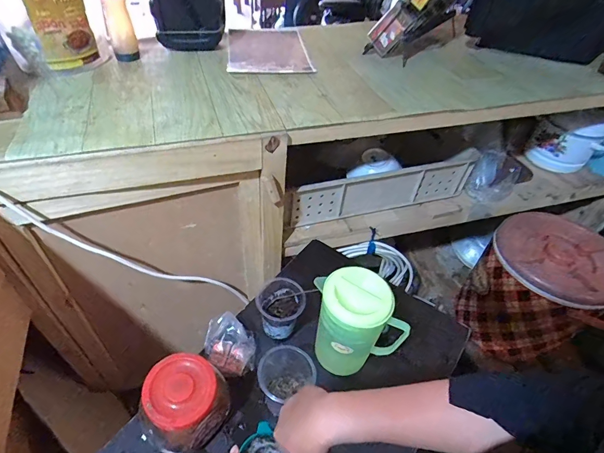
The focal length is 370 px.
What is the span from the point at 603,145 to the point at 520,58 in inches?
16.42

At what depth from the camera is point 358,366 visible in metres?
0.683

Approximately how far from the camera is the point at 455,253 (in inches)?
61.32

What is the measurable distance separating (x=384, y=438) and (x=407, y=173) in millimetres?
725

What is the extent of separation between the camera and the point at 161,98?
0.772m

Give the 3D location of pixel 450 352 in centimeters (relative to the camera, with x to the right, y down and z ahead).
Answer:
(28.2, 24.3, 72.7)

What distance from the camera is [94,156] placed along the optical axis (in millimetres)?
617

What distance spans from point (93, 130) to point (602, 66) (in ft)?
4.141

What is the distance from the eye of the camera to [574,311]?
2.747 feet

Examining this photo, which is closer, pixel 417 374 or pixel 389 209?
pixel 417 374

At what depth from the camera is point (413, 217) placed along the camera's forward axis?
3.503 ft

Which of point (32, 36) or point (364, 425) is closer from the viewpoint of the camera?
point (364, 425)

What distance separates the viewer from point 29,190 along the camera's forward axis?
2.034 feet

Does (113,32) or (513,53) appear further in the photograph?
(513,53)

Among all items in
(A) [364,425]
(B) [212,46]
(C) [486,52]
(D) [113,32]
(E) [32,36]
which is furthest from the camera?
(C) [486,52]

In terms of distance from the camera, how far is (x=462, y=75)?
99.9 cm

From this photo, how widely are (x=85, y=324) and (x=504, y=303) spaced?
1057mm

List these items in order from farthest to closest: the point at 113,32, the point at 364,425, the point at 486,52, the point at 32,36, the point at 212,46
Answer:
the point at 486,52 > the point at 212,46 > the point at 113,32 > the point at 32,36 > the point at 364,425

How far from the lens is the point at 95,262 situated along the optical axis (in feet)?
2.682

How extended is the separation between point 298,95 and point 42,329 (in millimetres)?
829

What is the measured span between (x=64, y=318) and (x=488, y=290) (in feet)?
3.489

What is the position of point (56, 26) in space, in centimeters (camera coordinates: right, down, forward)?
(-52.7, -42.9, 74.7)

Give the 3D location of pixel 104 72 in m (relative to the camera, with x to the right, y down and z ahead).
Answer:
(-0.478, -0.373, 0.852)
